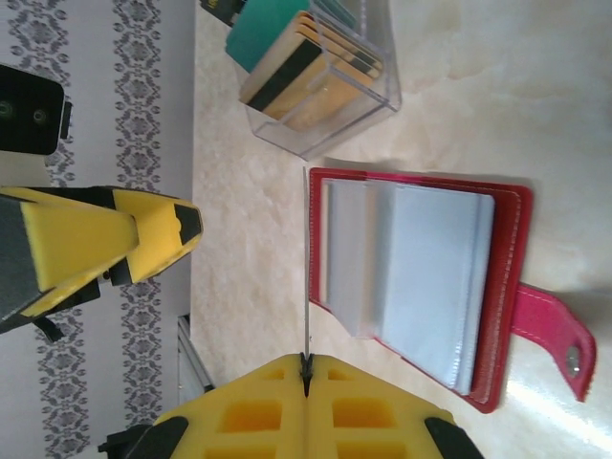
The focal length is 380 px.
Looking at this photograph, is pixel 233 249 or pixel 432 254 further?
pixel 233 249

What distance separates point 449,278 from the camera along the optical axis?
0.583ft

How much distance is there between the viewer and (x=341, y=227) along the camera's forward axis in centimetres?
25.3

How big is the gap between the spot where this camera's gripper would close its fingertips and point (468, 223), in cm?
11.0

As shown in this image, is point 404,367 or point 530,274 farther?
point 404,367

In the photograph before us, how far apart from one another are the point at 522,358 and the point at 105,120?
66.1cm

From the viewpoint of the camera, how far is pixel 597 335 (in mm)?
135

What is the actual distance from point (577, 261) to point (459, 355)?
0.218ft

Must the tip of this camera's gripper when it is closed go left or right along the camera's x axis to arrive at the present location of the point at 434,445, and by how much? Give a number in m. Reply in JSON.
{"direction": "right", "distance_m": 0.019}

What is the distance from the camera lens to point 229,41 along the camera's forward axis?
259 millimetres

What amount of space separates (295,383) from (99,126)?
2.172ft

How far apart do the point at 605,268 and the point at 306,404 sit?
12.5 centimetres

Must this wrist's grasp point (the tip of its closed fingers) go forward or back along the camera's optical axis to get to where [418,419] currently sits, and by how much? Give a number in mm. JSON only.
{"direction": "back", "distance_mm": 31}

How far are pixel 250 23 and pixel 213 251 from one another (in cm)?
34.3

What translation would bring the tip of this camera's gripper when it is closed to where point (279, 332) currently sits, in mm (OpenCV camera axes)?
(-26, 59, 265)

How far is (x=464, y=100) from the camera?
177 mm

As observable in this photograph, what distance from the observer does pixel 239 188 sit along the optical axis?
17.04 inches

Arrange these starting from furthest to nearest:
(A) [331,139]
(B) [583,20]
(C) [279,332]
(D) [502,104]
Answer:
1. (C) [279,332]
2. (A) [331,139]
3. (D) [502,104]
4. (B) [583,20]

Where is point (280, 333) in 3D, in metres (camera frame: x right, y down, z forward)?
(-0.024, 0.095, 0.359)

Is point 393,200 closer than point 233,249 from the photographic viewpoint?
Yes

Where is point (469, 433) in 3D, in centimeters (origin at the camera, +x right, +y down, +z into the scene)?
(8.0, 9.9, 18.4)

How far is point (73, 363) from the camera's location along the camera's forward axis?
0.669 m

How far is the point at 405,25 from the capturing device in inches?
8.08

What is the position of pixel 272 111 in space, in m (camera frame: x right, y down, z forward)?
(-0.024, -0.087, 0.269)

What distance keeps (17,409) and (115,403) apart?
0.502 feet

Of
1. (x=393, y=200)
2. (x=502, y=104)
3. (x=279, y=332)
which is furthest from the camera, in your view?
(x=279, y=332)

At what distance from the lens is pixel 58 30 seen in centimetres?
55.4
